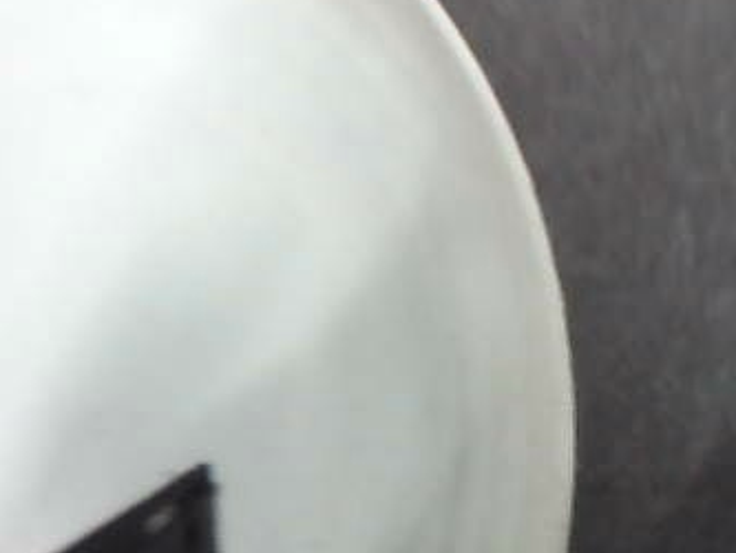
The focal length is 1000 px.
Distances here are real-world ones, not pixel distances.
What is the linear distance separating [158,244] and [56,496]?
48mm

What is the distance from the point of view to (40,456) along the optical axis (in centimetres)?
19.0

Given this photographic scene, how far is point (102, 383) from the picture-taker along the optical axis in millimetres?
185

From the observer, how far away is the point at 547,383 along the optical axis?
0.134 meters

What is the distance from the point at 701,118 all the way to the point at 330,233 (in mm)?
61

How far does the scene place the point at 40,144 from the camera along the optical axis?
0.628 feet

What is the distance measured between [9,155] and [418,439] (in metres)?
0.095

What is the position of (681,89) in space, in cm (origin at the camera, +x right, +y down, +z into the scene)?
(4.7, -2.8, 14.6)

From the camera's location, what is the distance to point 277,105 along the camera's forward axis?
16.5 centimetres

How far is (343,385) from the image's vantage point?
162mm

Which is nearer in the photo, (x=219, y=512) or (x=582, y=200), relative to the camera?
(x=219, y=512)

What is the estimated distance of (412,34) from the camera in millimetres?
145

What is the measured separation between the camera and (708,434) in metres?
0.145

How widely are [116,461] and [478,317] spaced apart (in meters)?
0.076

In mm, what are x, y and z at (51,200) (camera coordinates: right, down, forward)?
(-56, -14, 190)

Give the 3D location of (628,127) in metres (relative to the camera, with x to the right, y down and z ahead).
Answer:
(0.040, -0.023, 0.150)

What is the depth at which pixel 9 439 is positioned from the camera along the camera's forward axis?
0.193 metres

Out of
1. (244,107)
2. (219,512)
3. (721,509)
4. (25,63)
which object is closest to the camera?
(219,512)

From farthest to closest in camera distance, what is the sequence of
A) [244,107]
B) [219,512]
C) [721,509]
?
[244,107] > [721,509] > [219,512]

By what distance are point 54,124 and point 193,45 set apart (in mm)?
33

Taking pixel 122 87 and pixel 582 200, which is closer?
pixel 582 200

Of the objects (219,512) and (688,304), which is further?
(688,304)
